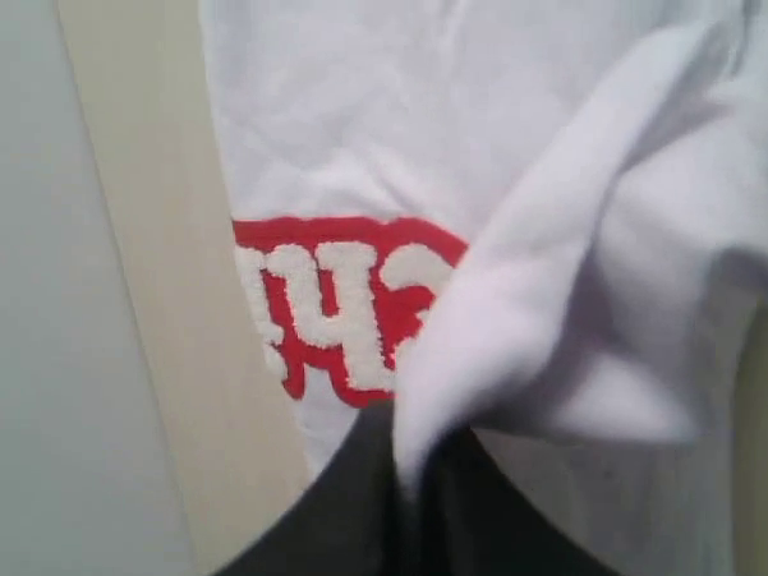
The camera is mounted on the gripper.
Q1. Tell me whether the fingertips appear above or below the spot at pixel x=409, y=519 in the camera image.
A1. above

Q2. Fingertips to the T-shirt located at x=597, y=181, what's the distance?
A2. 8.2 centimetres

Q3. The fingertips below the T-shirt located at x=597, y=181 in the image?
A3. yes

